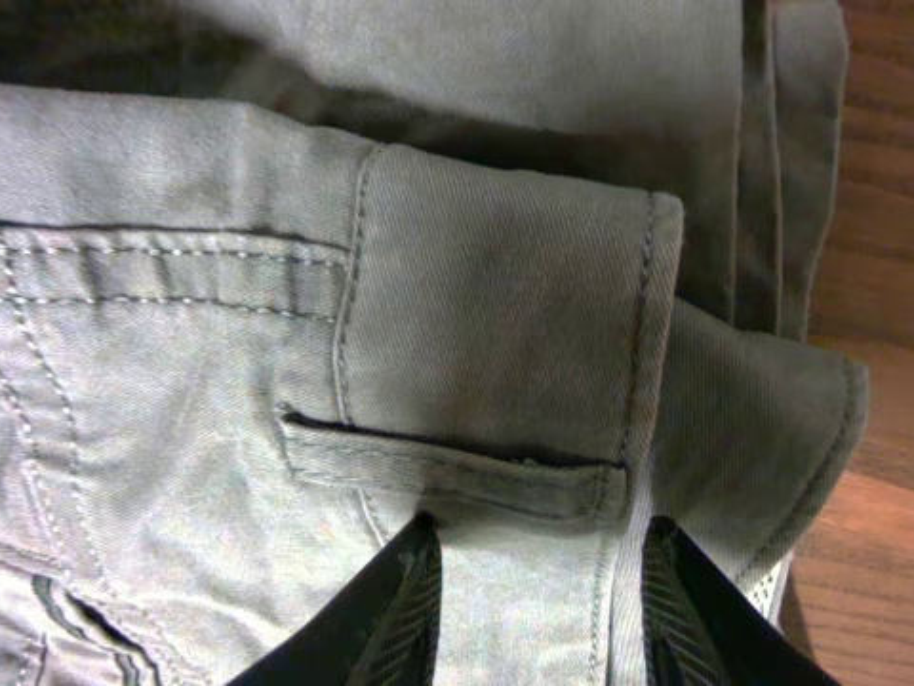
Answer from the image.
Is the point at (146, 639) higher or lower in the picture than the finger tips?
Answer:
In the picture, the point at (146, 639) appears lower than the finger tips.
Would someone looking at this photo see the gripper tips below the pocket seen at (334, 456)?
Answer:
Yes.
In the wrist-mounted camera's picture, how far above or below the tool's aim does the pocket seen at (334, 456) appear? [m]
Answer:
Moving 0.018 m up aligns it.
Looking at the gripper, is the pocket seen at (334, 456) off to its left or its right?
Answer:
left
